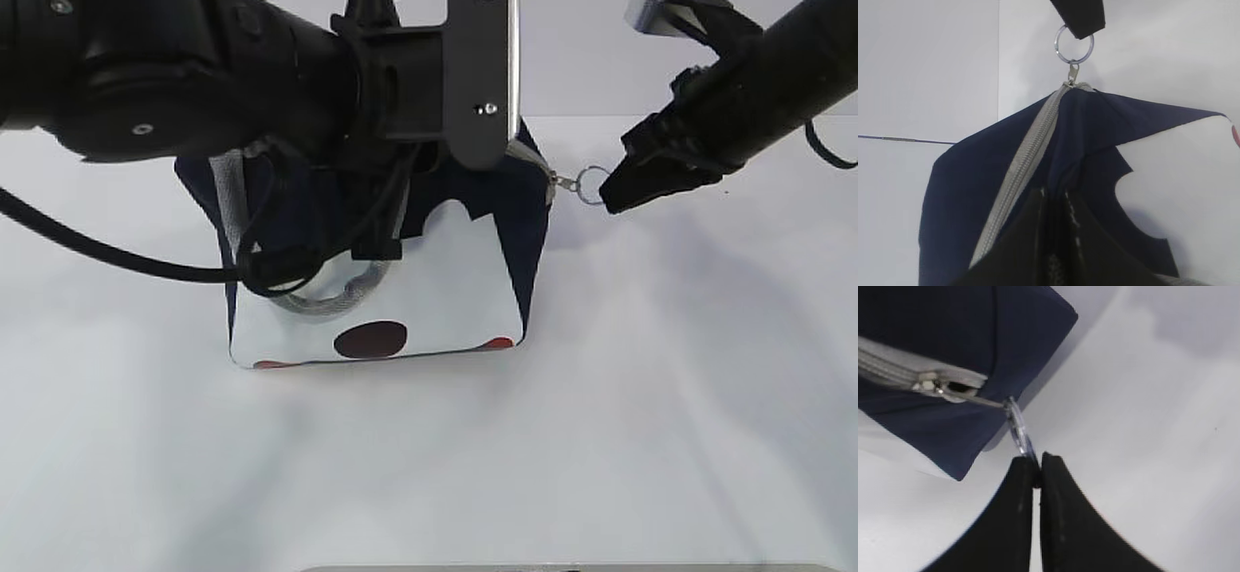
<question>Using depth, how far is the surface at [876, 481] from the surface at [1164, 516]?</question>
<answer>approx. 8.1 inches</answer>
<question>Which is closer to where the photo was taken from, the surface at [1234, 326] or the surface at [867, 518]?</question>
<answer>the surface at [1234, 326]</answer>
<question>Quick one: depth of the surface at [1105, 318]?</question>
<answer>approx. 10.2 inches</answer>
<question>please estimate depth for the surface at [876, 481]</question>
<answer>approx. 11.5 inches</answer>
<question>What's the length of the vector from the surface at [1115, 536] to the surface at [1105, 318]?</question>
<answer>approx. 8.2 inches</answer>
<question>What is the depth value of the surface at [1112, 471]?</question>
<answer>approx. 9.9 inches</answer>
<question>From the surface at [867, 518], how far is the surface at [1112, 471]?</question>
<answer>approx. 7.2 inches</answer>
<question>Looking at this photo, would you say the surface at [1115, 536] is nearer to the camera than the surface at [1164, 516]? (yes/no)</question>
<answer>yes</answer>
